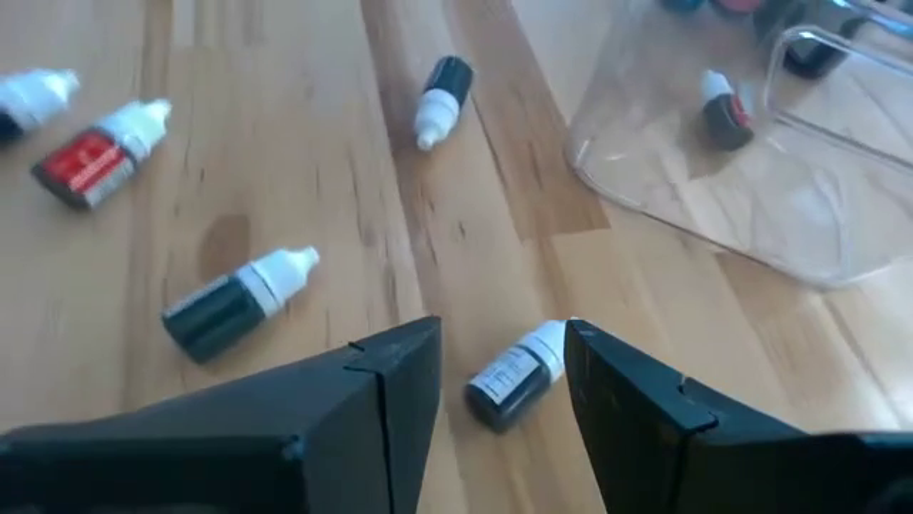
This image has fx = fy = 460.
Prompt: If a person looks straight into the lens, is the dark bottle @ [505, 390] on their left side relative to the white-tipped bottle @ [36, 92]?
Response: yes

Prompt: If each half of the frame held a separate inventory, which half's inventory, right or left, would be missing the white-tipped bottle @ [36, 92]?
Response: right

